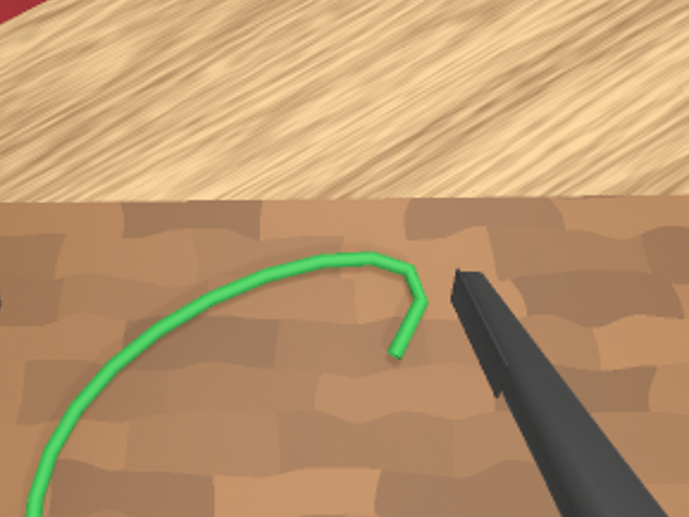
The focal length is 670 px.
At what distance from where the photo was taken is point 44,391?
284 millimetres

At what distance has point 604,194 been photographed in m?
0.33

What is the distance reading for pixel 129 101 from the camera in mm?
332

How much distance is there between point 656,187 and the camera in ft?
1.10

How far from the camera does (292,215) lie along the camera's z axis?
318 mm

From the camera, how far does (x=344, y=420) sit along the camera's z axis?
29.0 cm

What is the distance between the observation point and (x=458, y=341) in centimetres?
30.4

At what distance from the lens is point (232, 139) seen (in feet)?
1.08
